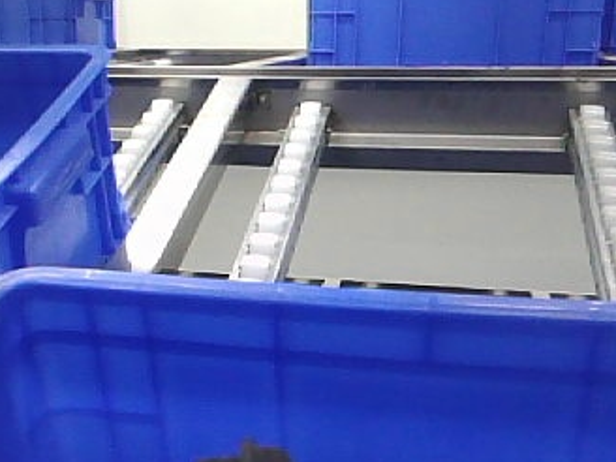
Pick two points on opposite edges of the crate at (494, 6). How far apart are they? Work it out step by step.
Physical size: about 37.8 cm
Opposite edges: (308, 8), (603, 8)
Size in pixels = 603 - 308 = 295 px
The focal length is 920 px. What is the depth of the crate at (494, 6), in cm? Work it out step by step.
Distance from the camera = focal length * physical size / size in pixels = 920 * 37.8 / 295 = 117.9 cm
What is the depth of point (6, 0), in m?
1.758
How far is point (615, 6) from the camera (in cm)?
140.0
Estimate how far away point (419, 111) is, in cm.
98.0
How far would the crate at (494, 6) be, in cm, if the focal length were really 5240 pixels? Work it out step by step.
Distance from the camera = focal length * physical size / size in pixels = 5240 * 37.8 / 295 = 671.4 cm
